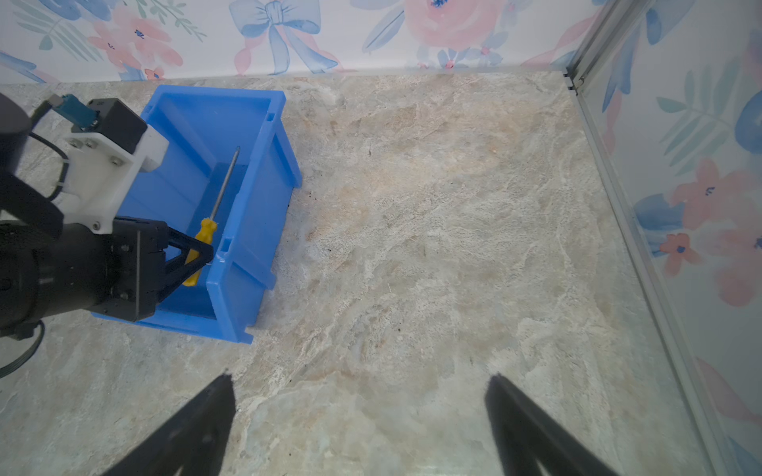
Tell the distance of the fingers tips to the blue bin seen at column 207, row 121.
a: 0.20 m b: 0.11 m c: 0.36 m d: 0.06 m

c

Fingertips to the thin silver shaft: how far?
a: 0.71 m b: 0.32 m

b

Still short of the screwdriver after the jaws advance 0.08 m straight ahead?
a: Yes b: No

a

